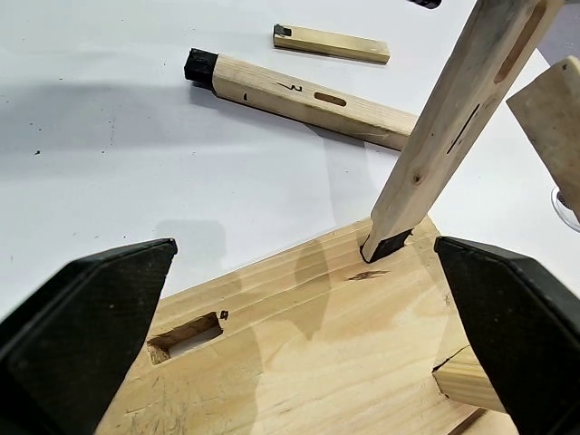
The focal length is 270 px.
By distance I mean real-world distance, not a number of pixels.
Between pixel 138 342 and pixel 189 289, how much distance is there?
89 millimetres

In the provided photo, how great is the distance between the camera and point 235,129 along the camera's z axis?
9.70 inches

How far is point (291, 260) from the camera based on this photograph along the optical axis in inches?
7.12

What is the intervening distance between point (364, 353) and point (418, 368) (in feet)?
0.110

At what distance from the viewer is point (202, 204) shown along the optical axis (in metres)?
0.211

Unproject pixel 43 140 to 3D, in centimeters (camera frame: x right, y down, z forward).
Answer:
(-19.6, -6.8, 20.8)

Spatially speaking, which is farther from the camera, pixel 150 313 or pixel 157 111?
pixel 157 111

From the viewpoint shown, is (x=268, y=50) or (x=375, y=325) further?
(x=268, y=50)

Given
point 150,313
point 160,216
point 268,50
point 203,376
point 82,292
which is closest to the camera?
point 82,292

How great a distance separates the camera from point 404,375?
16.1cm

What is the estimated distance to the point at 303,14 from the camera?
1.114 ft

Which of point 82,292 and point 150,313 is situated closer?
point 82,292

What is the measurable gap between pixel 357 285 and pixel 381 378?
5.4 centimetres

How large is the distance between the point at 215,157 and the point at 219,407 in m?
0.179

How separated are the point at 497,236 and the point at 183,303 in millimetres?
268

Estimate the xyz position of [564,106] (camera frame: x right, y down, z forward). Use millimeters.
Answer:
(92, -43, 94)

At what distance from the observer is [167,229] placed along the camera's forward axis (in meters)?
0.198

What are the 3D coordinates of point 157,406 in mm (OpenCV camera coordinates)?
(-70, 85, 133)

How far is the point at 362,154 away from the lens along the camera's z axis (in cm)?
26.1

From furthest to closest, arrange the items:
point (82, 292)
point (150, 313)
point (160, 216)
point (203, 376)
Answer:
point (160, 216) > point (203, 376) > point (150, 313) > point (82, 292)

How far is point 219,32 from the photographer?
297 millimetres

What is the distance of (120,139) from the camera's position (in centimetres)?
22.1

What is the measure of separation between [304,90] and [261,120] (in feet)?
0.156
